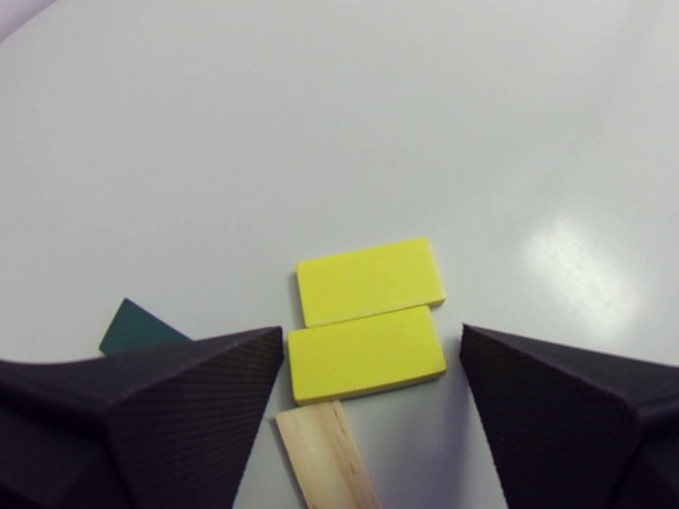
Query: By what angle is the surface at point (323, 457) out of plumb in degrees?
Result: 87
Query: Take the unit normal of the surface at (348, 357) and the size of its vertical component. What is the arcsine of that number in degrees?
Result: 88
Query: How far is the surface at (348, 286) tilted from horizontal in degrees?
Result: 1
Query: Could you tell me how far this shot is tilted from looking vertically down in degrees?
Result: 24
